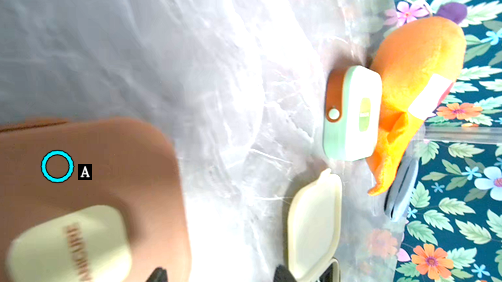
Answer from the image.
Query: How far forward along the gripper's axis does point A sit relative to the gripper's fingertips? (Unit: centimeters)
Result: 1.2 cm
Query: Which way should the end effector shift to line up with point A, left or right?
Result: left
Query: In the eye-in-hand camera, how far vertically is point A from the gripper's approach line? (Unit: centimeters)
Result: up 4.5 cm
